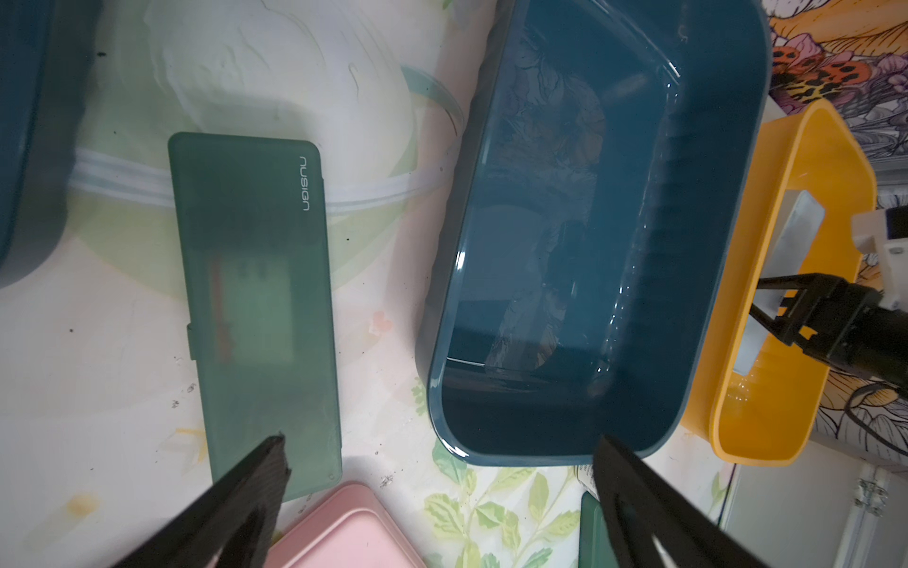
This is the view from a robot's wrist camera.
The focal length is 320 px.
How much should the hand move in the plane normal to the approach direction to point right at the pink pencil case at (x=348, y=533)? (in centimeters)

left by 6 / down by 14

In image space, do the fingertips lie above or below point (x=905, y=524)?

above

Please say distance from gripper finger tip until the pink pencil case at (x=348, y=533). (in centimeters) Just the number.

16

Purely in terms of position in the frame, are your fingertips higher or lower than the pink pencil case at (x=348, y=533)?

higher

